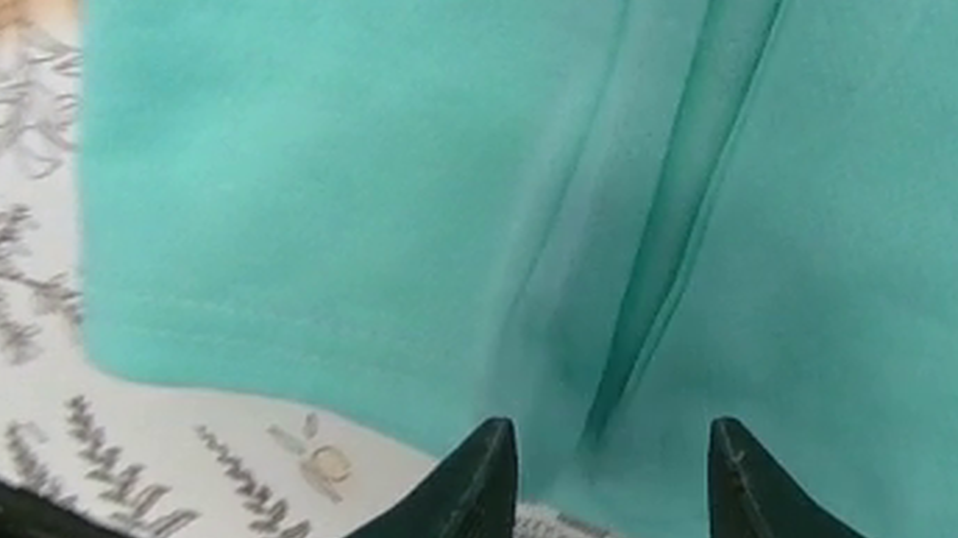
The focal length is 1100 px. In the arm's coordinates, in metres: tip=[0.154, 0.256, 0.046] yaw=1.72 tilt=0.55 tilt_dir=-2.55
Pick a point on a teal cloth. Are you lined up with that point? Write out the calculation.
Teal cloth: pixel (937, 54)
Going straight down, the gripper lands at: (656, 361)
Error right in the image ≈ 0.038 m
Error up in the image ≈ 0.050 m
Image right, in the arm's axes = (cos(yaw), sin(yaw)) = (cos(1.72), sin(1.72)) = (-0.149, 0.989)
Image up, in the arm's axes = (-sin(yaw), cos(yaw)) = (-0.989, -0.149)
Move = error right × image right + error up × image up = 0.038 × (-0.149, 0.989) + 0.050 × (-0.989, -0.149) = (-0.055, 0.030) m
Goal = tip + move = (0.154, 0.256) + (-0.055, 0.030) = (0.099, 0.286) m
Length of the move = √((-0.055)² + 0.030²) = 0.063 m
Lined up (within 0.02 m)? 0.063 ≥ 0.02, so no
